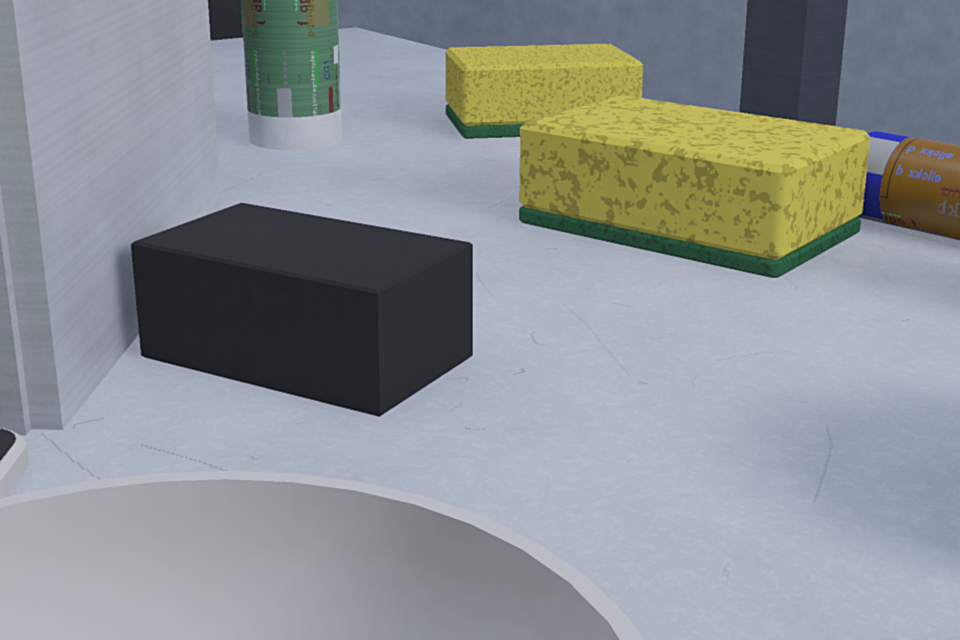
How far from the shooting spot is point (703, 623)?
252mm

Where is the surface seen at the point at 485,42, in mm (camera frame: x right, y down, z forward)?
(15, -771, 3712)

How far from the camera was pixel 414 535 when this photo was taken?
210 millimetres

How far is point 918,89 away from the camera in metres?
3.350

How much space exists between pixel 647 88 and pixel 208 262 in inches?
131.51

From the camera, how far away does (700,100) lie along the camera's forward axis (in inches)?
139.88

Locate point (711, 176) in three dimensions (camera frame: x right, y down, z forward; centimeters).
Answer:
(7.7, -4.8, 44.4)

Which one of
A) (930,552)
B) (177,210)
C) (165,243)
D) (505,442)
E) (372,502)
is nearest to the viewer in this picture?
(372,502)

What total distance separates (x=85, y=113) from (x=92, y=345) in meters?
0.060

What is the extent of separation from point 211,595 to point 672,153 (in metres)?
0.277

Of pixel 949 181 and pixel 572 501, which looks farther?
pixel 949 181

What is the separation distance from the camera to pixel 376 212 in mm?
513

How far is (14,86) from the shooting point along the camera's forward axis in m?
0.300

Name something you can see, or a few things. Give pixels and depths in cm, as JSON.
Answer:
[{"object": "sponge", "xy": [694, 182], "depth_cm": 44.8}, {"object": "battery", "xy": [913, 184], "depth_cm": 47.5}]

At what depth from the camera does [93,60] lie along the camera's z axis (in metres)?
0.347

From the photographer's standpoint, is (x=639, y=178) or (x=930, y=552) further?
(x=639, y=178)

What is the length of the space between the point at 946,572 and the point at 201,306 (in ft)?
0.646

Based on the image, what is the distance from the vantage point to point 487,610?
0.201m
